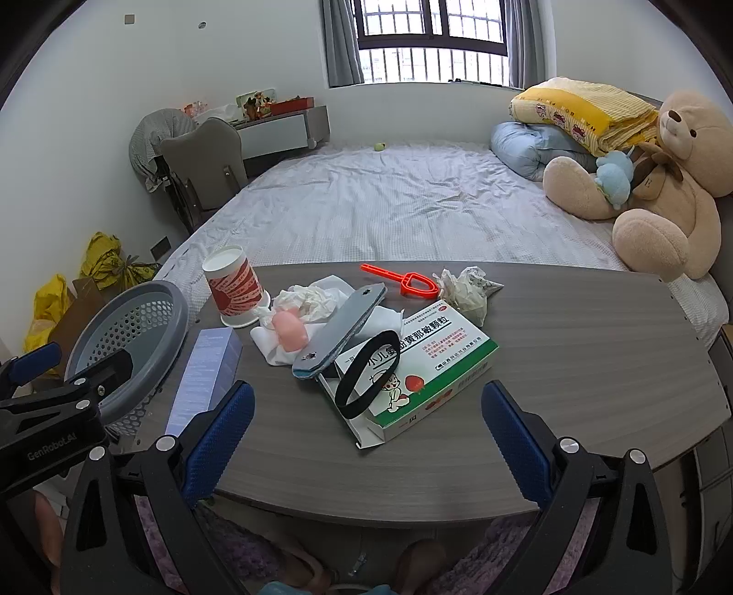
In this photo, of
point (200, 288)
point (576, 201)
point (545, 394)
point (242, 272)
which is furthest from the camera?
point (576, 201)

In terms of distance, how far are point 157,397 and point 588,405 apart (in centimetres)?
46.4

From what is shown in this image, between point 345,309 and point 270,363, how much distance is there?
0.099 m

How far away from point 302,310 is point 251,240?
1.586 ft

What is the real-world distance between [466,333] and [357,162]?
115.1 cm

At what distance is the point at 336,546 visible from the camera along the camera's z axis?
564 mm

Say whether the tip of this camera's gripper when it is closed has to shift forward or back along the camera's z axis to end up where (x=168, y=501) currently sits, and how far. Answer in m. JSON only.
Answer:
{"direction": "back", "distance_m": 0.087}

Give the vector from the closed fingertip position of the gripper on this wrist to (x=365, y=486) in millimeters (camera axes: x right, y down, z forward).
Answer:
(-3, 96, 56)

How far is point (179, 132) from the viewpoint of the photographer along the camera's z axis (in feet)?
3.438

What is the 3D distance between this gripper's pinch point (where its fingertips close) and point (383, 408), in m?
0.081

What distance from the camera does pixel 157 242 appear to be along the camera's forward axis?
4.496 feet

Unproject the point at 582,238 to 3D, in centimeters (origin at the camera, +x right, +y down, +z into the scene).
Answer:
(59.4, -20.6, 59.4)

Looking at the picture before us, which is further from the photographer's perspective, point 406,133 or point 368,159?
point 406,133

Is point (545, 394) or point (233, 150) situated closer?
point (545, 394)

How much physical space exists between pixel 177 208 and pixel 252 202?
80.9 cm

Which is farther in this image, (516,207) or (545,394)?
(516,207)

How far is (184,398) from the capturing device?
214 millimetres

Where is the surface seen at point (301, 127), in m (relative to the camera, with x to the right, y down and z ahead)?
(-0.329, -0.923, 1.158)

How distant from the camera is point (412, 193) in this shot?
811 millimetres

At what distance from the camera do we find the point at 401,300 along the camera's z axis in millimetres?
328

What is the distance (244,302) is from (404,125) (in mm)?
1661

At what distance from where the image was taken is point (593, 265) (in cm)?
50.7

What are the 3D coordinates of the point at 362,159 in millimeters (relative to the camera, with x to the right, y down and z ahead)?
(-24, -716, 1178)

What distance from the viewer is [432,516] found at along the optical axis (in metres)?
0.161

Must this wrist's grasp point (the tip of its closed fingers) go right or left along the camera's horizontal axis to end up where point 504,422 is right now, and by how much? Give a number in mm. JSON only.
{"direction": "right", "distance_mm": 49}

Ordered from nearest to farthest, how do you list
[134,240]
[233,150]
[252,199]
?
[252,199]
[233,150]
[134,240]

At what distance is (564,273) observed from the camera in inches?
13.35
